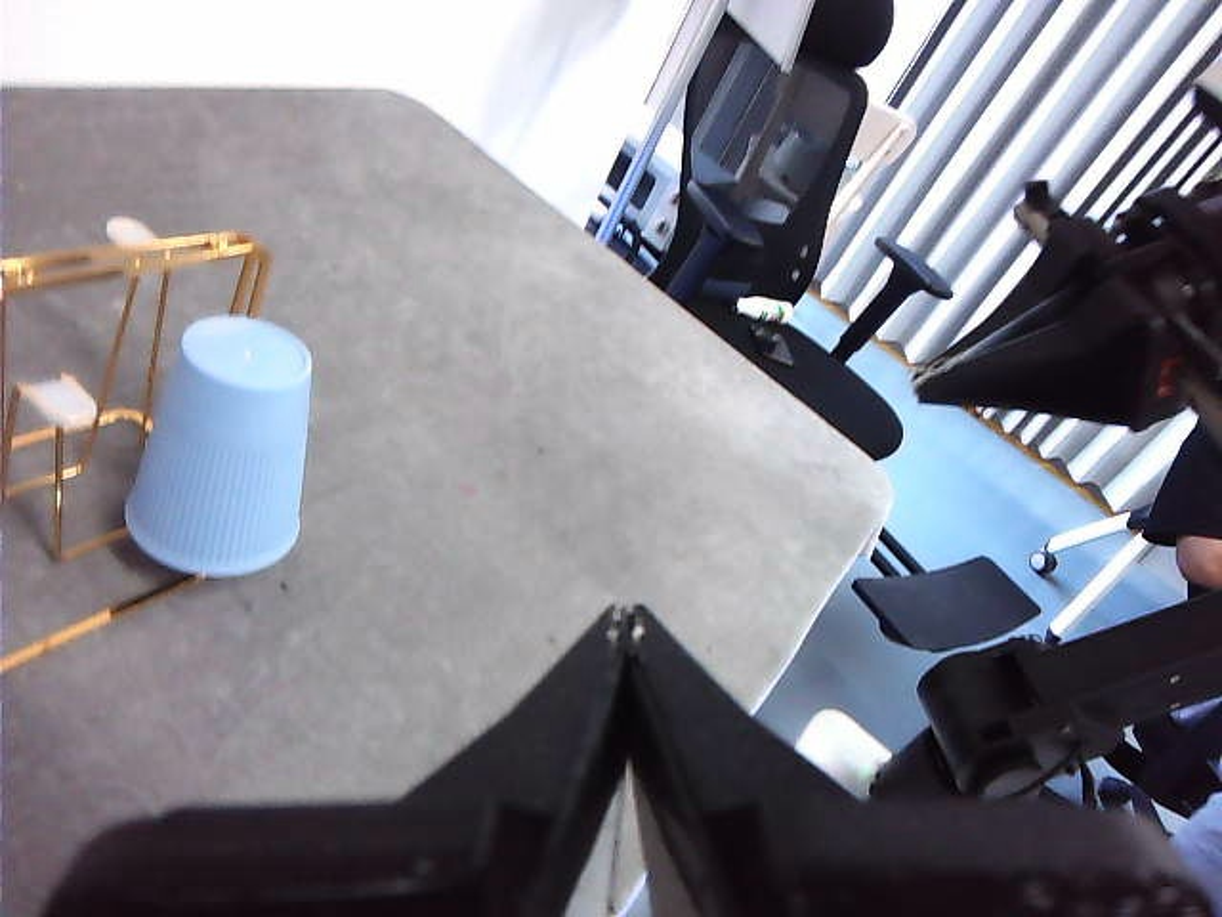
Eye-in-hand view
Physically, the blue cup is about 4.9 inches in length.
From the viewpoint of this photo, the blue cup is 16.0 inches away.
